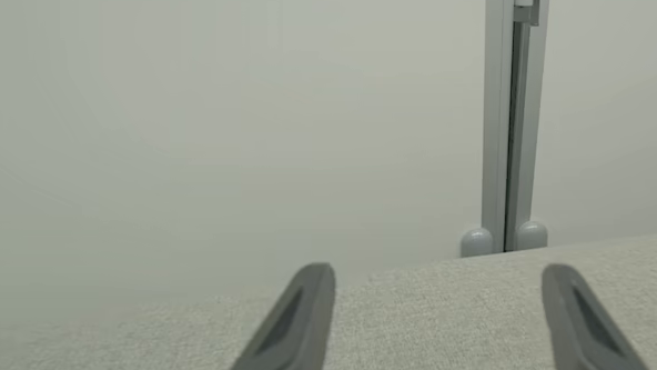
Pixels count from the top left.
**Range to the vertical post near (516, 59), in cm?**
57.6

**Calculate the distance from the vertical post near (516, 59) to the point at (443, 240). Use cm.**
22.0

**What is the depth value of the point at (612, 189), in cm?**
61.2

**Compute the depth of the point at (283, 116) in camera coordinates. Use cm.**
57.2

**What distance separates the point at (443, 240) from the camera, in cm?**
62.7

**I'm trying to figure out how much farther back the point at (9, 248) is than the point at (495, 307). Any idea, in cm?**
34.3

